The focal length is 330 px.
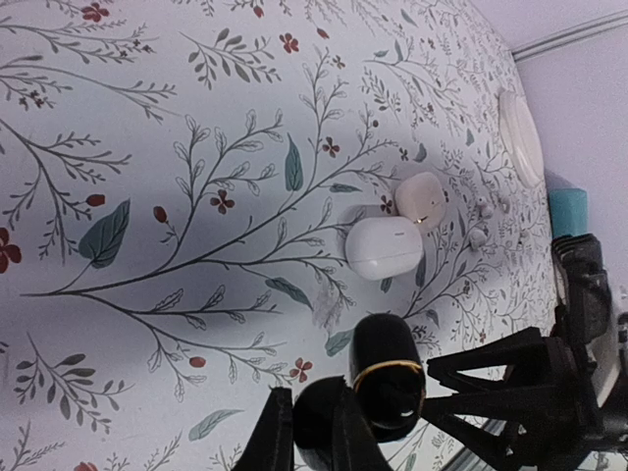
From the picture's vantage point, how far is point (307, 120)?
0.675ft

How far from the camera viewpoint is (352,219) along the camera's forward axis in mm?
220

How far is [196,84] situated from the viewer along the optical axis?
0.526 ft

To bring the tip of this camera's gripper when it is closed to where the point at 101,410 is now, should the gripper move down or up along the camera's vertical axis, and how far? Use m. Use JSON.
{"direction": "down", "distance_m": 0.027}

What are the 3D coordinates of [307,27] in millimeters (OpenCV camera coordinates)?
(-3, -151, 217)

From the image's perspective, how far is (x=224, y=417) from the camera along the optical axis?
5.83 inches

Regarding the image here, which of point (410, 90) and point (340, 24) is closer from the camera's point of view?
point (340, 24)

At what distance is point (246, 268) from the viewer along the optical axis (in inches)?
6.62

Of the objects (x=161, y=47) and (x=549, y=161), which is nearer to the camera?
(x=161, y=47)

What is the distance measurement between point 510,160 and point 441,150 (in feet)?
0.825

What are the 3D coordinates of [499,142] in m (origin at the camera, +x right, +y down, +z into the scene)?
(0.289, -0.135, 0.445)

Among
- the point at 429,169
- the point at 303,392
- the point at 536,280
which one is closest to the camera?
the point at 303,392

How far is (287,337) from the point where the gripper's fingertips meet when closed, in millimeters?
86

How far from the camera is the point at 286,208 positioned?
0.188 metres

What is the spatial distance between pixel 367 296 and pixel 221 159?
0.129 meters

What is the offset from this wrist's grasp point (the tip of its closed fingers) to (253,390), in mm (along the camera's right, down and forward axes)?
(-31, 32, 67)

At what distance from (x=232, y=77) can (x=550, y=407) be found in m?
0.250

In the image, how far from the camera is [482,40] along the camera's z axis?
50.2 cm

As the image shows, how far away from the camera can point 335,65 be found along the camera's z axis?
230mm

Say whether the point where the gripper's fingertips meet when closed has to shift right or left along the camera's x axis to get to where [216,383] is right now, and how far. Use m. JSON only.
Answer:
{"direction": "left", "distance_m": 0.047}

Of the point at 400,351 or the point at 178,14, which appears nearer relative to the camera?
the point at 400,351

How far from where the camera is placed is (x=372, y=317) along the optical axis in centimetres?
10.3

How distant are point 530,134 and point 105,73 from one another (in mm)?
628

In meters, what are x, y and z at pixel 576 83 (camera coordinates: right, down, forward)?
(0.647, -0.360, 0.584)

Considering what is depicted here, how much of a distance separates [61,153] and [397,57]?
292 millimetres

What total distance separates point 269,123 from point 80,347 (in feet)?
0.502

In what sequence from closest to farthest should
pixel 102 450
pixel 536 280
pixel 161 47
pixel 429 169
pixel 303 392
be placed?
pixel 303 392 < pixel 102 450 < pixel 161 47 < pixel 429 169 < pixel 536 280
